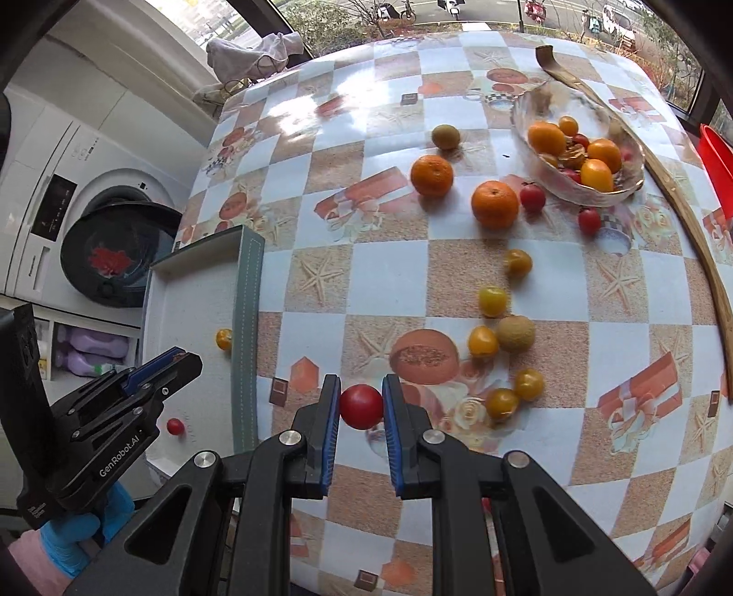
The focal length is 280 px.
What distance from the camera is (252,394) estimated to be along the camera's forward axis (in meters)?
0.25

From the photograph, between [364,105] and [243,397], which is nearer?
[243,397]

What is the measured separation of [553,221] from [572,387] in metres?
0.13

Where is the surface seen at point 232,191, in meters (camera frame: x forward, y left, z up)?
(0.334, 0.175, 0.167)

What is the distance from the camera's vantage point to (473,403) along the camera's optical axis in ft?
0.60

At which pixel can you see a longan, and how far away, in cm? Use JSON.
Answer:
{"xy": [516, 333], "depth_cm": 16.1}

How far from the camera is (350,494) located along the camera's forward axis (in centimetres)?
20.2

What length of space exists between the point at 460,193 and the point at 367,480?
25.2cm

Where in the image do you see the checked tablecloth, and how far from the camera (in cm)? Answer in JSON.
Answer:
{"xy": [389, 275], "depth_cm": 22.6}

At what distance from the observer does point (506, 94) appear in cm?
21.1

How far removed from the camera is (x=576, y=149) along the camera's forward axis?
153mm

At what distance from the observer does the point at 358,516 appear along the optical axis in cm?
19.4

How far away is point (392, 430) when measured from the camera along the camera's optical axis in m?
0.08

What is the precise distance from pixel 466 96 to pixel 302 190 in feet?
0.71

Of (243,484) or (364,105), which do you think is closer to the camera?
(243,484)

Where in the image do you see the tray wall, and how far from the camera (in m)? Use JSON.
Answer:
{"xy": [247, 321], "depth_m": 0.252}

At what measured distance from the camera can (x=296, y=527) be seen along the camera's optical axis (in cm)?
21.0

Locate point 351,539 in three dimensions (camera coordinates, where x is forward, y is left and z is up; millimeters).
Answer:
(190, 7, -200)

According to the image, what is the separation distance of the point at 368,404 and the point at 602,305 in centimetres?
19.3

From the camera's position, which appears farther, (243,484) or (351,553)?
(351,553)
